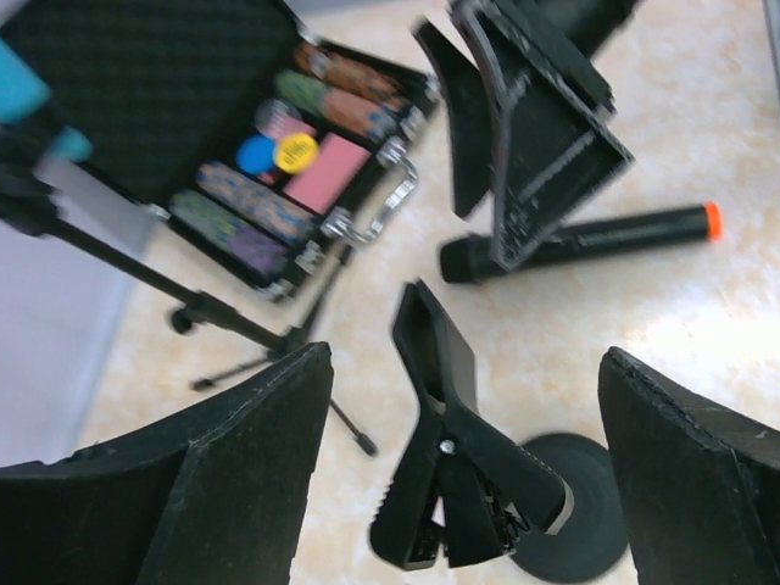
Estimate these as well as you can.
Seen from the camera, the stand at (7, 191) lies at a depth of twenty-five centimetres.
Measured left/right from the fingertips, the stand at (7, 191) sits twenty-two centimetres left.
